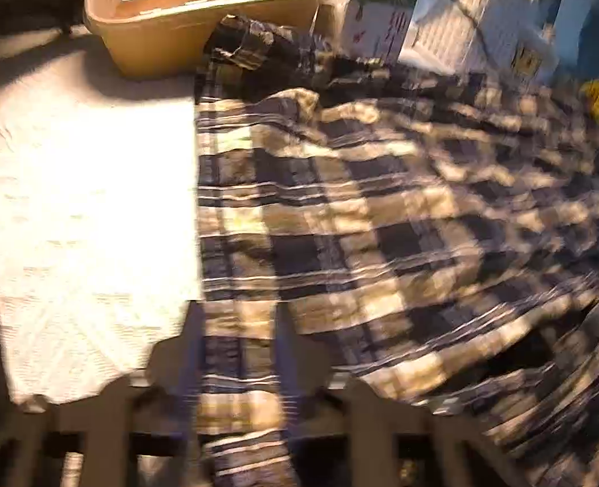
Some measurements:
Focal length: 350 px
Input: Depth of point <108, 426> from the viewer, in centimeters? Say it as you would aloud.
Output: six centimetres
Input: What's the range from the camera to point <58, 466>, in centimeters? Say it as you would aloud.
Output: five centimetres
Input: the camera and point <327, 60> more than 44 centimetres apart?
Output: no
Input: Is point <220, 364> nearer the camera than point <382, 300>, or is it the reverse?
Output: point <220, 364>
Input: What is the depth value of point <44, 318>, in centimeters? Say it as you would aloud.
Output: eleven centimetres
